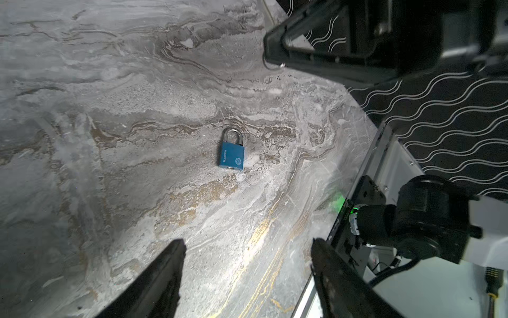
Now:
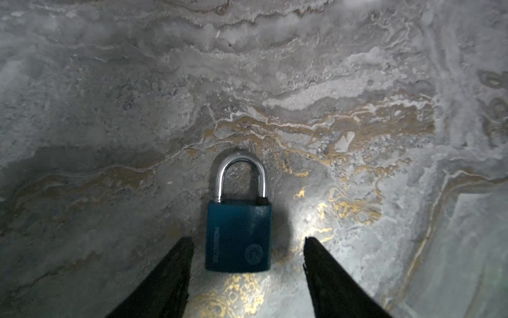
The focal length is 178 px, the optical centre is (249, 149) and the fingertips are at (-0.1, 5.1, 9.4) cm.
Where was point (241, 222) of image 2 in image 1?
[235, 149]
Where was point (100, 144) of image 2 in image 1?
[176, 114]
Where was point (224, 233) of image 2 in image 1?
[228, 152]
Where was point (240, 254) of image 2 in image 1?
[233, 160]
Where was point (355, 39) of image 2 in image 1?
[272, 103]
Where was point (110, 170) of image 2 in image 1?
[179, 125]
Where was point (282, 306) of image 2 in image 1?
[245, 190]
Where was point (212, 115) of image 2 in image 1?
[223, 114]
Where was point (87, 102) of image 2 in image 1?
[172, 97]
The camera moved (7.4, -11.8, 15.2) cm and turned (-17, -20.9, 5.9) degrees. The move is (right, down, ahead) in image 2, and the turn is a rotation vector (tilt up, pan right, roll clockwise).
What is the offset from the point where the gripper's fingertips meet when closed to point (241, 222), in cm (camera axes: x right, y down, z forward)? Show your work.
In image 1: (235, 149)
Lens distortion: small
With the camera's turn undone = (235, 149) rotated by (17, 20.9, -5.9) degrees = (300, 91)
Parallax in y = 91 - 222 = -131 px
Pixels from centre = 91 - 149 = -58 px
Depth = (focal length * move down - pixels from centre * move ahead) / parallax = (178 * (-11.8) - (-58) * 15.2) / (-131) = (-2100.4 - (-881.6)) / (-131) = -1218.8 / (-131) = 9.3 cm
Right of the camera ≈ -0.4 cm
Down from the camera ≈ 3.6 cm
Offset = (right, down, depth) - fingertips = (-0.4, 3.6, 9.3) - (-0.1, 5.1, 9.4) = (-0.3, -1.5, -0.1) cm
Between the fingers? maybe
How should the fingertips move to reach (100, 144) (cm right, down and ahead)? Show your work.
In image 1: (176, 114)
Lens distortion: small
With the camera's turn undone = (176, 114) rotated by (17, 20.9, -5.9) degrees = (235, 64)
Parallax in x = 235 - 100 = 135 px
Pixels from centre = 235 - 249 = -14 px
Depth = (focal length * move right - pixels from centre * move ahead) / parallax = (178 * 7.4 - (-14) * 15.2) / 135 = (1317.2 - (-212.8)) / 135 = 1530 / 135 = 11.3 cm
Right of the camera = (x - centre x) * depth / focal length = (100 - 249) * 11.3 / 178 = -9.5 cm
Down from the camera = (y - centre y) * depth / focal length = (144 - 149) * 11.3 / 178 = -0.3 cm
Offset = (right, down, depth) - fingertips = (-9.5, -0.3, 11.3) - (-0.1, 5.1, 9.4) = (-9.4, -5.4, 1.9) cm
Between the fingers? no
